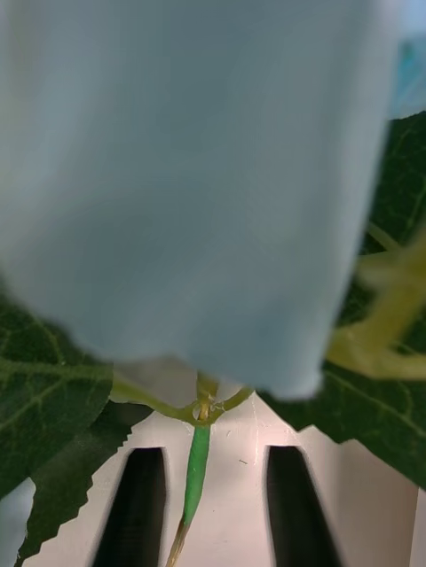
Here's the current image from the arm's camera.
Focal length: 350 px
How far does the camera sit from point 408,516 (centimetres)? approx. 13.1 cm
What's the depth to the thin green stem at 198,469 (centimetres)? approx. 12.2 cm
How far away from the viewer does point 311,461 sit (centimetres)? approx. 12.4 cm
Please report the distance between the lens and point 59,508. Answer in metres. approx. 0.110 m
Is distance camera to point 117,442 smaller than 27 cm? yes
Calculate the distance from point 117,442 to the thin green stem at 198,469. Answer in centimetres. approx. 3.0 cm
